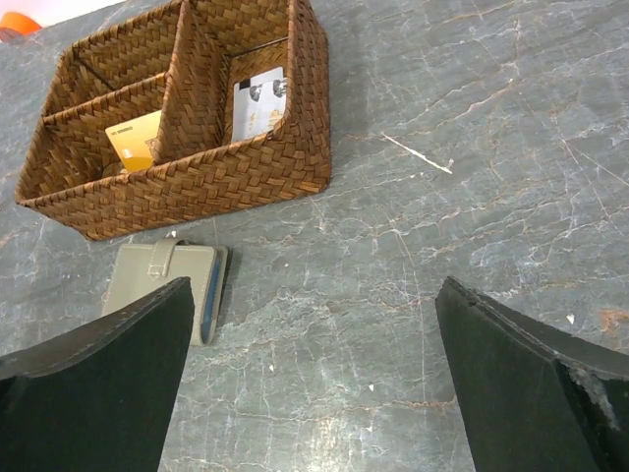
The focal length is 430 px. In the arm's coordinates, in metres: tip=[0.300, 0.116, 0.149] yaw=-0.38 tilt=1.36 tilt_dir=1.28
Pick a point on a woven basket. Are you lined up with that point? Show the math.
Woven basket: at (123, 73)
Where the gripper would land if lowered straight down: (398, 355)
Gap right in the image ≈ -0.266 m
Gap up in the image ≈ 0.310 m
Image right, in the arm's axes = (cos(yaw), sin(yaw)) = (cos(-0.38), sin(-0.38)) = (0.929, -0.371)
Image up, in the arm's axes = (-sin(yaw), cos(yaw)) = (0.371, 0.929)
Move = gap right × image right + gap up × image up = -0.266 × (0.929, -0.371) + 0.310 × (0.371, 0.929) = (-0.132, 0.387) m
New position = tip + move = (0.300, 0.116) + (-0.132, 0.387) = (0.168, 0.503) m
Distance to move = √((-0.132)² + 0.387²) = 0.409 m
Lined up (within 0.02 m)? 0.409 ≥ 0.02, so no
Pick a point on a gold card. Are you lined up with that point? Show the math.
Gold card: at (132, 137)
Where the gripper would land if lowered straight down: (398, 355)
Gap right in the image ≈ -0.227 m
Gap up in the image ≈ 0.210 m
Image right, in the arm's axes = (cos(yaw), sin(yaw)) = (cos(-0.38), sin(-0.38)) = (0.929, -0.371)
Image up, in the arm's axes = (-sin(yaw), cos(yaw)) = (0.371, 0.929)
Move = gap right × image right + gap up × image up = -0.227 × (0.929, -0.371) + 0.210 × (0.371, 0.929) = (-0.133, 0.279) m
New position = tip + move = (0.300, 0.116) + (-0.133, 0.279) = (0.167, 0.395) m
Distance to move = √((-0.133)² + 0.279²) = 0.309 m
Lined up (within 0.02 m)? 0.309 ≥ 0.02, so no
